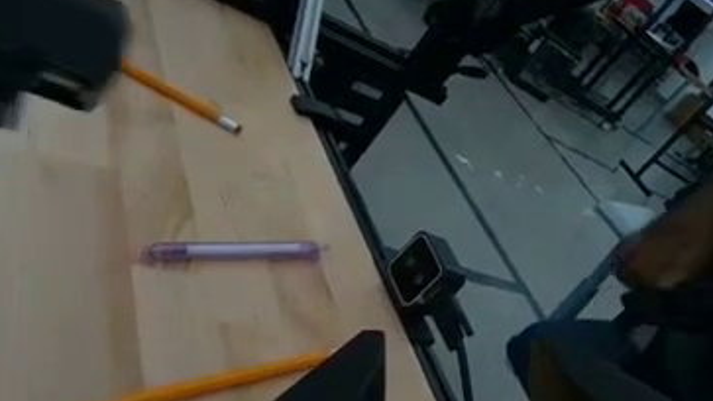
Q1. Point column 548, row 201 from point column 419, row 264, distance, in inches?
A1. 134.4 inches.

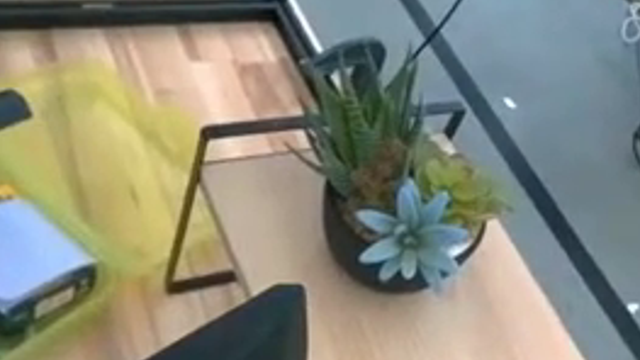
Q2. Point column 385, row 139 from point column 105, row 310, distance, in inches?
A2. 11.1 inches.

